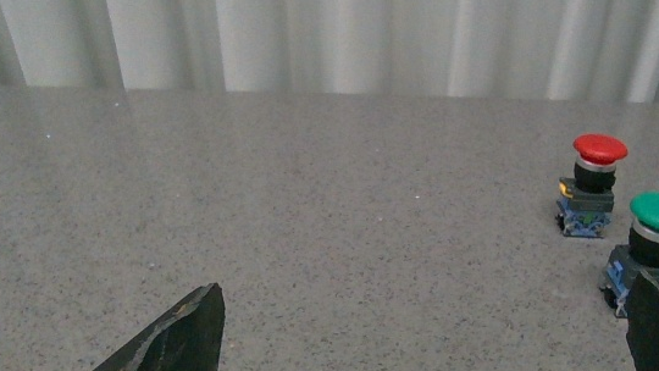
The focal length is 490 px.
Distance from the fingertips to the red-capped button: 11.9 inches.
